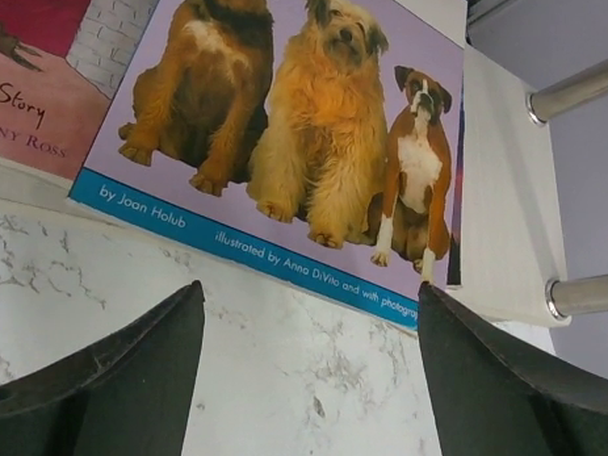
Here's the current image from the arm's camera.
Question: the depth at the spot at pixel (503, 210) in centimetres?
Answer: Approx. 35.3 centimeters

Question: Which is nearer in depth, the spot at pixel (62, 364) or the spot at pixel (280, 145)?
Answer: The spot at pixel (62, 364)

Question: The spot at pixel (487, 331) is it farther from camera than the spot at pixel (553, 220)? Return a boolean.
Answer: False

Question: The spot at pixel (327, 267) and the spot at pixel (497, 241): which is further from the camera?
Answer: The spot at pixel (497, 241)

